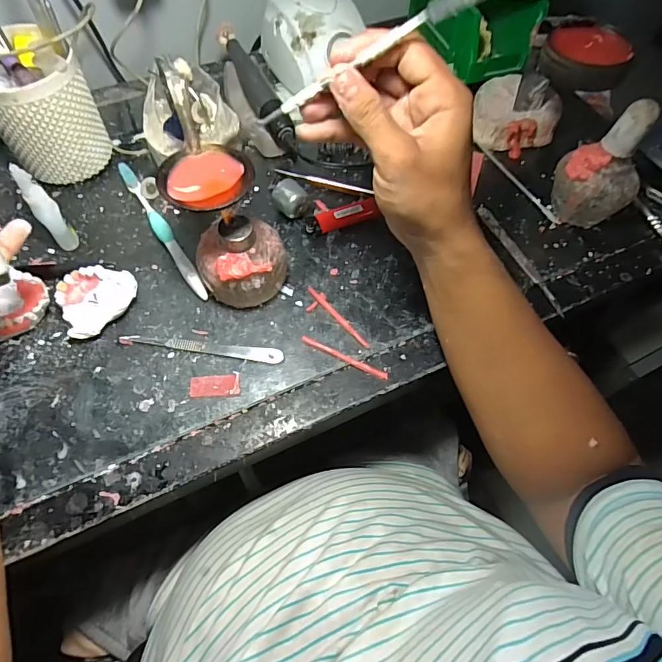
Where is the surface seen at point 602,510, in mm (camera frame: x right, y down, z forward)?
(187, 124, 310)

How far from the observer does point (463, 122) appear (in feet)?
0.902

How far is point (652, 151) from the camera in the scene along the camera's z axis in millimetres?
572

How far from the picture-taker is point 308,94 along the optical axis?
0.285 meters

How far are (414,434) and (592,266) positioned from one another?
25.4 cm

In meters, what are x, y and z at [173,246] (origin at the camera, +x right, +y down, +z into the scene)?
(-0.148, -0.080, 0.424)

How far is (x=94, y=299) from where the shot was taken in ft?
1.292

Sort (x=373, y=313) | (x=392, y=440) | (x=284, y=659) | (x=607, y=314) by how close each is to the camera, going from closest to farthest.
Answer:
1. (x=284, y=659)
2. (x=373, y=313)
3. (x=392, y=440)
4. (x=607, y=314)

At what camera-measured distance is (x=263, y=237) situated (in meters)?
0.380

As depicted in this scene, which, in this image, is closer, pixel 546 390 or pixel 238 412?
pixel 546 390

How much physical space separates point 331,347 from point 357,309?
0.153 feet

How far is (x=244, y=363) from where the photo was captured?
14.97 inches

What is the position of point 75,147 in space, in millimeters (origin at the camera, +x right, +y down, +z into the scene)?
(-245, -176, 432)

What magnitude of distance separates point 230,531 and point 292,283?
222 millimetres

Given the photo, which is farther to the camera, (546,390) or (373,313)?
(373,313)

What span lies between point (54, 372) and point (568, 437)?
1.325 ft

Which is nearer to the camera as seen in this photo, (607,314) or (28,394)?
(28,394)

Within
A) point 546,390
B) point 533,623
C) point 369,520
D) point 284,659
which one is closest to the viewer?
point 533,623

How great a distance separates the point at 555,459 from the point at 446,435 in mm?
213

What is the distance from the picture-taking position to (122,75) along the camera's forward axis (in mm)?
552

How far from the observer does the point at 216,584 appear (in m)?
0.338

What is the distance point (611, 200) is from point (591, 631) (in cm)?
35.8

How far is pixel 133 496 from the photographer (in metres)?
0.330
